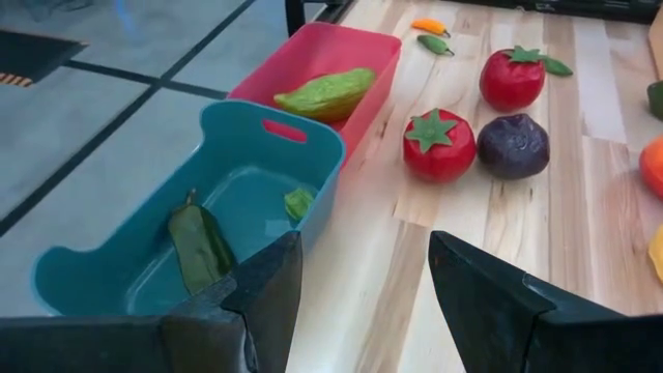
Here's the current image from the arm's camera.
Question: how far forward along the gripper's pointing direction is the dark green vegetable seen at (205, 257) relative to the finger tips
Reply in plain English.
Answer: Ignoring sideways offset, the dark green vegetable seen at (205, 257) is ahead of the fingertips along the gripper's pointing direction by 12.7 cm.

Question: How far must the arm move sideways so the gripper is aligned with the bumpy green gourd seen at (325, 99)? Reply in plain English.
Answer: Relative to the jaws, the side-to-side position of the bumpy green gourd seen at (325, 99) is 2.1 cm to the left.

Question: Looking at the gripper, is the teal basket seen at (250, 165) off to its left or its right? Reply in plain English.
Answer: Measured against the claw, the teal basket seen at (250, 165) lies left.

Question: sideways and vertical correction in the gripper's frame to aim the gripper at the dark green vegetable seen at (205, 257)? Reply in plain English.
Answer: In gripper coordinates, pointing the fingers straight at the dark green vegetable seen at (205, 257) calls for a shift of 11.0 cm to the left and 8.1 cm down.

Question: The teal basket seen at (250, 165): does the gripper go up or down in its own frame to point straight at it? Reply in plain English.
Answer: To aim directly at the teal basket seen at (250, 165), the end effector must shift, in its own frame, down.

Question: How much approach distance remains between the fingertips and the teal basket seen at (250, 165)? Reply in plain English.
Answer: For the fingertips to be even with the teal basket seen at (250, 165), the arm must advance 23.7 cm.

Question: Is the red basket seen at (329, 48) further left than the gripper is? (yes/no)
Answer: yes

